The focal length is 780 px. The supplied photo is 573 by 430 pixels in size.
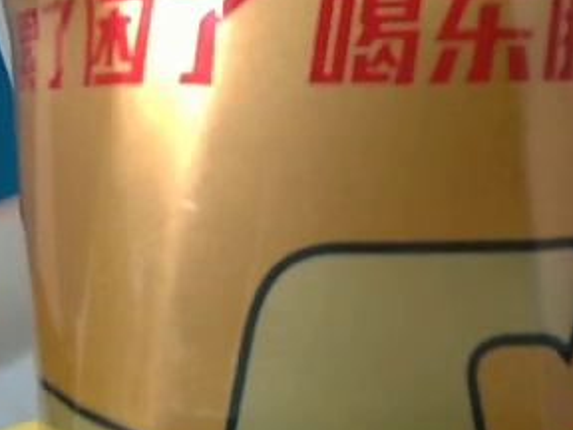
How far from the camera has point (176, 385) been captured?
0.059 meters

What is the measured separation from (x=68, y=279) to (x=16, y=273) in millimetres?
787

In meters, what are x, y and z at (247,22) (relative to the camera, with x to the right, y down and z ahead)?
(-0.003, -0.014, 0.055)

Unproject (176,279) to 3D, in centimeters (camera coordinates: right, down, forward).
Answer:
(-0.8, 0.5, 5.8)

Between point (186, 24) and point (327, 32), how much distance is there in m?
0.010

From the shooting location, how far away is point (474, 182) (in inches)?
2.15

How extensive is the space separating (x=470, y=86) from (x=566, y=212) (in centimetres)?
1.2

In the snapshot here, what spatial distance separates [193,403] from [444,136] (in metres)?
0.026

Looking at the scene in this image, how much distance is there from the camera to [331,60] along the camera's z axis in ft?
0.178

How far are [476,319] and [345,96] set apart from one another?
18 mm

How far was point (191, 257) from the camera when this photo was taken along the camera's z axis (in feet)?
0.190

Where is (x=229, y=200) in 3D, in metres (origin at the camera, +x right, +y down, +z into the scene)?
(-0.004, -0.001, 0.057)

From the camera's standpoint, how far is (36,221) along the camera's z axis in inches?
2.72

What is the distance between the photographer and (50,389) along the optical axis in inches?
2.74

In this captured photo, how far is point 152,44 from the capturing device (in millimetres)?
57

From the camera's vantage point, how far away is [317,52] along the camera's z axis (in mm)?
54

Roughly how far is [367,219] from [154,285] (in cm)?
1.7

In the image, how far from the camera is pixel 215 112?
0.056 metres
